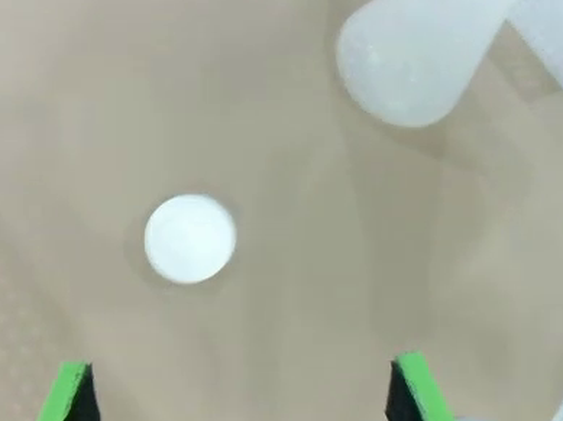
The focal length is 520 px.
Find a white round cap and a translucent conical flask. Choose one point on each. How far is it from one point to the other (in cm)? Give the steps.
White round cap: pixel (190, 237), depth ≈ 31.5 cm
Translucent conical flask: pixel (411, 49), depth ≈ 32.3 cm
Offset in the image plane ≈ 19.0 cm
Depth offset = 32.3 - 31.5 = 0.8 cm
Total distance = √(offset in the image plane² + depth offset²) = √(19.0² + 0.8²) = 19.0 cm
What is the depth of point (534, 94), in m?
0.425
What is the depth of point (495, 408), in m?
0.350
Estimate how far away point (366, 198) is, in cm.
35.9
